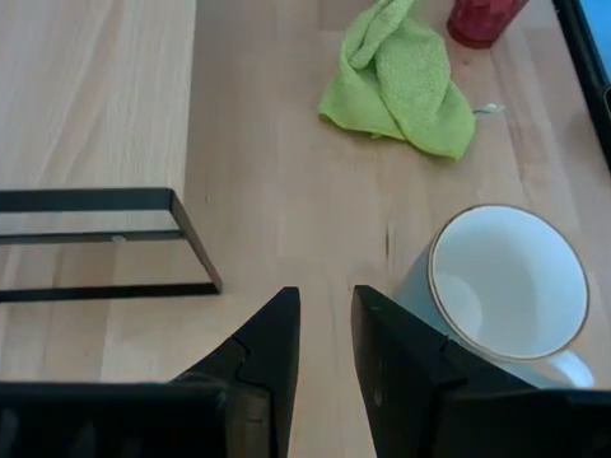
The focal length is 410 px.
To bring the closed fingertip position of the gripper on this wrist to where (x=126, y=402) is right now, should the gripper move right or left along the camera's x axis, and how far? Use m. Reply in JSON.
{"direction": "left", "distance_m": 0.021}

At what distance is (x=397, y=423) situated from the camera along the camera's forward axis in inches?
2.88

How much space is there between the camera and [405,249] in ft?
1.212

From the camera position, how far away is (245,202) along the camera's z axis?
377 mm

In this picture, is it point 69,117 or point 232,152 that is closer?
point 69,117

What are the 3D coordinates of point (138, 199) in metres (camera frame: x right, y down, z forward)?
(-0.074, -0.013, 0.179)

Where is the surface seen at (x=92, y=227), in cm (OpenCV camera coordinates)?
(-10.8, -0.1, 20.3)

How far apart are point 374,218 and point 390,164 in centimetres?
6.0

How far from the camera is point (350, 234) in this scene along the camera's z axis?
1.220ft

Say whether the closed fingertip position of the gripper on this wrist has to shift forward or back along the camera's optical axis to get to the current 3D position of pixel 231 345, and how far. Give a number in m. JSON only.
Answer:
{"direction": "back", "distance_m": 0.040}

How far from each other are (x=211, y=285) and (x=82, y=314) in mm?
109

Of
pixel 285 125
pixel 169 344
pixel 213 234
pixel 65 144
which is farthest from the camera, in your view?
pixel 285 125

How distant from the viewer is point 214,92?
0.421 metres

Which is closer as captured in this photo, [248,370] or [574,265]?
[248,370]

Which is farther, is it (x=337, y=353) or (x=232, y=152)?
(x=232, y=152)

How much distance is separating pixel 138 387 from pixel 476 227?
24.6 cm

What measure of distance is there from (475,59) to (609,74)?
150 mm

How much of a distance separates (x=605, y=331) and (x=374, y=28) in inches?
13.25

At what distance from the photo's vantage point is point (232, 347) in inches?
2.70

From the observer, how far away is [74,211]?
0.577ft

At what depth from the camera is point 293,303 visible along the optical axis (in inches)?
3.61

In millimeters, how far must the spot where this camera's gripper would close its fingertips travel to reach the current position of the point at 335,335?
238

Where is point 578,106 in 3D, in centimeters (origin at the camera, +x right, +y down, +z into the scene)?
(28.9, -13.0, 44.5)

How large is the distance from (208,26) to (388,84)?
214mm

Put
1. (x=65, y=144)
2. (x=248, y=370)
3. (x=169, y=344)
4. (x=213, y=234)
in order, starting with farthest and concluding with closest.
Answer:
1. (x=213, y=234)
2. (x=169, y=344)
3. (x=65, y=144)
4. (x=248, y=370)

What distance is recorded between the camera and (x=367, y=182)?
15.47 inches

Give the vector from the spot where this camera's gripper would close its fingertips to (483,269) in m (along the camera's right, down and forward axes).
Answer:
(0.100, 0.004, 0.139)
